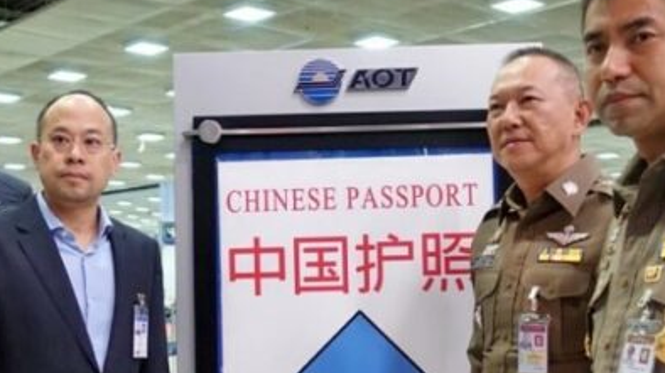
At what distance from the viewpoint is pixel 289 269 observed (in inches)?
78.8

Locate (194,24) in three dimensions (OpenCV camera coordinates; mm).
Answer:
(-1421, -1659, 9557)

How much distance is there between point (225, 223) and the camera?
2007 mm

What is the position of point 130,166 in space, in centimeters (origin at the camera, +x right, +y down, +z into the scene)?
(-446, -44, 2021)

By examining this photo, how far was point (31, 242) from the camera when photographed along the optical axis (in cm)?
184

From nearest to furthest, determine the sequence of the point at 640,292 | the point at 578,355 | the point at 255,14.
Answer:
the point at 640,292 → the point at 578,355 → the point at 255,14

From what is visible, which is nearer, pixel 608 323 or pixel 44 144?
pixel 608 323

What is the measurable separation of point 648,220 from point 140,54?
9.76 metres

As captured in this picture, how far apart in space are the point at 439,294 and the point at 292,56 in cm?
61

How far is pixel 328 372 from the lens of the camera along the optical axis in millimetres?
1981

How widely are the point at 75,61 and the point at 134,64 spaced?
2.30 ft

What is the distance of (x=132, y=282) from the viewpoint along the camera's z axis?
195cm

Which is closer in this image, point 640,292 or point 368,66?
point 640,292

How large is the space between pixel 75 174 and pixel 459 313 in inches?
34.2

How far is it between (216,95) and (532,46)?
0.68 meters

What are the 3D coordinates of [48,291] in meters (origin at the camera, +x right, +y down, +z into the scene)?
(-0.57, 0.21, 1.81)

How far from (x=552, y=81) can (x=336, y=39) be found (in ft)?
28.1

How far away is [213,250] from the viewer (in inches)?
78.7

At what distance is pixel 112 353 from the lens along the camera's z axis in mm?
1864

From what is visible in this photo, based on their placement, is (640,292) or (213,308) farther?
(213,308)

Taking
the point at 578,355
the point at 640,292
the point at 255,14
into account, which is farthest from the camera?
the point at 255,14

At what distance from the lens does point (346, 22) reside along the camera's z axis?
965 centimetres

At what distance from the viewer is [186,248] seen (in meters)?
2.00
